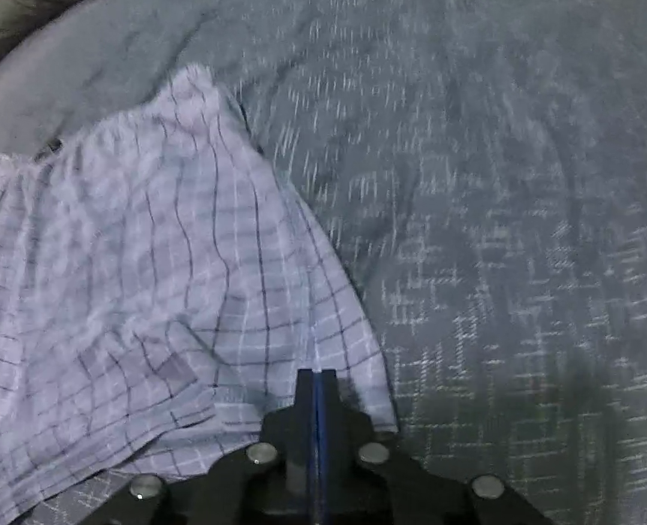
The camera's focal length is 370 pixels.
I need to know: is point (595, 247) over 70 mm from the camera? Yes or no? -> Yes
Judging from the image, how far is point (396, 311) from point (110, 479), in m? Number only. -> 0.14
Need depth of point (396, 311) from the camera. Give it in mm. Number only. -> 130
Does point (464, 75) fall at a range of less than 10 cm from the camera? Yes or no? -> No
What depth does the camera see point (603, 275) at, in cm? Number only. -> 12
